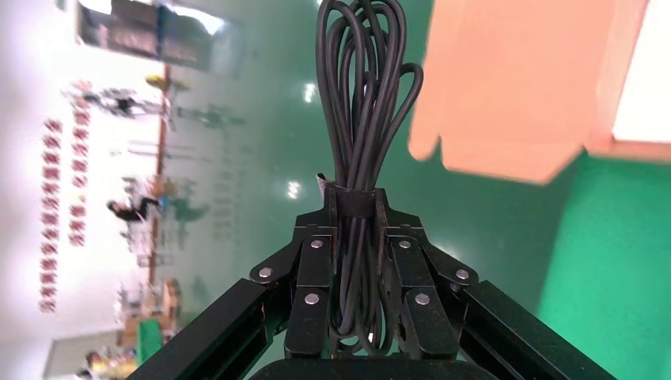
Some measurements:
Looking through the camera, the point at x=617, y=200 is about 0.348 m away.
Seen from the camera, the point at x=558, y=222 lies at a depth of 0.391 m.
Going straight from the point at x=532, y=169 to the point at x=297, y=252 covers 0.374 m.
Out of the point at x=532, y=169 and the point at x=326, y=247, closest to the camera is the point at x=326, y=247.
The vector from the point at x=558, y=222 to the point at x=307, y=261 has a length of 0.384 m.
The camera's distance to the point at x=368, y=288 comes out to 0.157 m.
